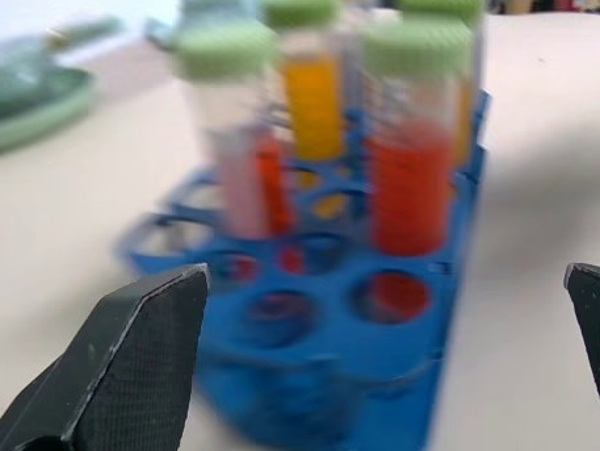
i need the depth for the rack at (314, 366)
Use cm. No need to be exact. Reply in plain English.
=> The depth of the rack at (314, 366) is 14 cm.
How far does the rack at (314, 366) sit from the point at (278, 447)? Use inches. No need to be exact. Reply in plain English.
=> The segment joining the point at (278, 447) and the rack at (314, 366) has a length of 2 in.
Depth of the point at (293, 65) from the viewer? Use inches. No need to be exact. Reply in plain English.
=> The point at (293, 65) appears at a camera distance of 9 in.
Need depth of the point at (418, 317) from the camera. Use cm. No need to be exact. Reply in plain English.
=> In this image, the depth of the point at (418, 317) is roughly 16 cm.
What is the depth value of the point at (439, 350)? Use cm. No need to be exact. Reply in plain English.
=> From the viewpoint of this photo, the point at (439, 350) is 20 cm away.
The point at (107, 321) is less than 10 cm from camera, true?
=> yes
